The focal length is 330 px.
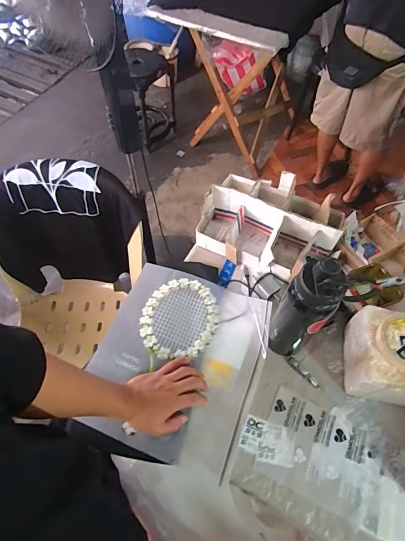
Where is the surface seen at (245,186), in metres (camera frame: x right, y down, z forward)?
(0.107, -0.210, 0.830)

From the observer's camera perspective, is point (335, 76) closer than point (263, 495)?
No

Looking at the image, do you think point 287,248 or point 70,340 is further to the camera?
point 70,340

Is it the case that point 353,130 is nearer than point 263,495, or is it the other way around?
point 263,495

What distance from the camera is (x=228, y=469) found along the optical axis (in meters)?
0.56

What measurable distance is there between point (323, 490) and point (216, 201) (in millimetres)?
593

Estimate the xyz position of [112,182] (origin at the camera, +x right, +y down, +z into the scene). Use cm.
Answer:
(-23.6, -23.1, 87.5)

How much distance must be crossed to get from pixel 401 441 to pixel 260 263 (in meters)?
0.42

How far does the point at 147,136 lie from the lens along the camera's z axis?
2050mm

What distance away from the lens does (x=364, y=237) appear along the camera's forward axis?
0.79 m

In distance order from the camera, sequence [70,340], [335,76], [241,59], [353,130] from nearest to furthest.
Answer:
1. [70,340]
2. [335,76]
3. [353,130]
4. [241,59]

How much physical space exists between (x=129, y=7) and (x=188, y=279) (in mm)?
2346

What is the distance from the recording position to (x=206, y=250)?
2.583ft

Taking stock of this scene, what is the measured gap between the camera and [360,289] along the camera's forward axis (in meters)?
0.67

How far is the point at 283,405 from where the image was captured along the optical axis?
0.62 m

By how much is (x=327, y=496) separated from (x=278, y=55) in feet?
7.24

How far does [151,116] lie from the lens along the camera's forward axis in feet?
6.74

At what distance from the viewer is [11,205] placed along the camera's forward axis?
0.90 metres

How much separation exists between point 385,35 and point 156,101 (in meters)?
1.59

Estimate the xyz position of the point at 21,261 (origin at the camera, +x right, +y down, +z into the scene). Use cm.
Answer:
(-55.4, -2.8, 101.8)

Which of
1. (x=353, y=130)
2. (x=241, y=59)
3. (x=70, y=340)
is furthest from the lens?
(x=241, y=59)

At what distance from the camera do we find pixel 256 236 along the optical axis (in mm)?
803

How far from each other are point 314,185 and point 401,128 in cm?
57.4
